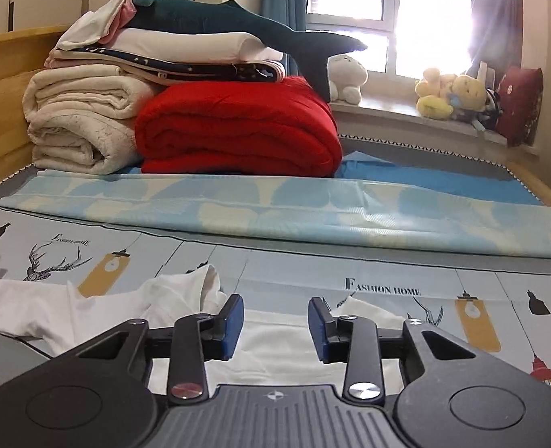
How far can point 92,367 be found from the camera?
57 millimetres

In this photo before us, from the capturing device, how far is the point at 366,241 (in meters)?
0.553

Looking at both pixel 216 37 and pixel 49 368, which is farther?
pixel 216 37

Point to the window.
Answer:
[392,15]

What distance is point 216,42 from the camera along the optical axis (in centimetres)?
72.8

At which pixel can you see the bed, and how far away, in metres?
[360, 269], 0.500 metres

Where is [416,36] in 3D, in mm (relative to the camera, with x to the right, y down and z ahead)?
(966, -1301, 1613)

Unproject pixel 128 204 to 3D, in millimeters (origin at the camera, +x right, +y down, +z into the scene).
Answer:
(-357, -49, 670)

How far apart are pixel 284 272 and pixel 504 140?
1214 mm

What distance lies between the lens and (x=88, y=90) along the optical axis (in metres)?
0.790

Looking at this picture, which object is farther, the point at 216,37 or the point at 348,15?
the point at 348,15

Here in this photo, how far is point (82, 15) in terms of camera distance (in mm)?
1073

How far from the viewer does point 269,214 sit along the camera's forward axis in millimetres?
637

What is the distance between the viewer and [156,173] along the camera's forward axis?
0.834 m

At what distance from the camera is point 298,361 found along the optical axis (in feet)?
1.124

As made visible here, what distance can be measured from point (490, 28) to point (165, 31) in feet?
5.673

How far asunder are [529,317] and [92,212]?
94.4cm

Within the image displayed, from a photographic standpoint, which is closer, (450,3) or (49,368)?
(49,368)

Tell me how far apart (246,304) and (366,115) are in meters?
1.000
